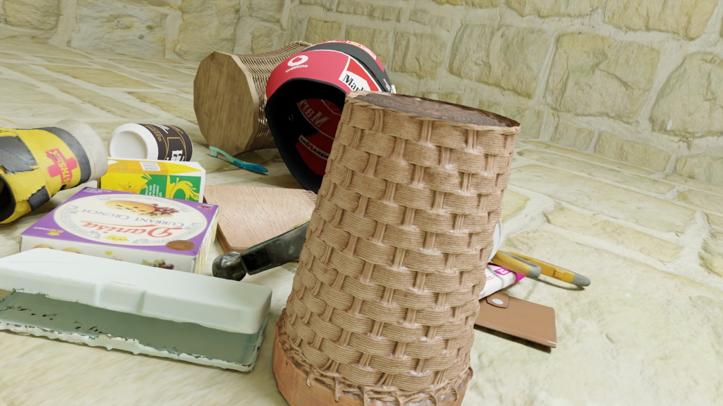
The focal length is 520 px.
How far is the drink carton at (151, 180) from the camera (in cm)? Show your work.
Edges: (97, 180), (204, 195)
True size across the line of sight ≈ 13.0 cm
Size in pixels = √((204 - 97)² + (195 - 180)²) = 108 px
Depth = focal length × true size / size in pixels = 520 × 13.0 / 108 = 62.6 cm
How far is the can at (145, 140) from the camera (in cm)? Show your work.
Edges: (110, 140), (192, 144)
True size across the line of sight ≈ 11.8 cm
Size in pixels = √((192 - 110)² + (144 - 140)²) = 82 px
Depth = focal length × true size / size in pixels = 520 × 11.8 / 82 = 74.8 cm
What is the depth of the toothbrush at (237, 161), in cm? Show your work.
Edges: (208, 149), (267, 172)
True size across the line of sight ≈ 11.1 cm
Size in pixels = √((267 - 208)² + (172 - 149)²) = 63 px
Depth = focal length × true size / size in pixels = 520 × 11.1 / 63 = 91.6 cm
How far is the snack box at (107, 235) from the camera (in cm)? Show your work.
Edges: (22, 231), (208, 254)
True size across the line of sight ≈ 18.3 cm
Size in pixels = √((208 - 22)² + (254 - 231)²) = 187 px
Depth = focal length × true size / size in pixels = 520 × 18.3 / 187 = 50.9 cm
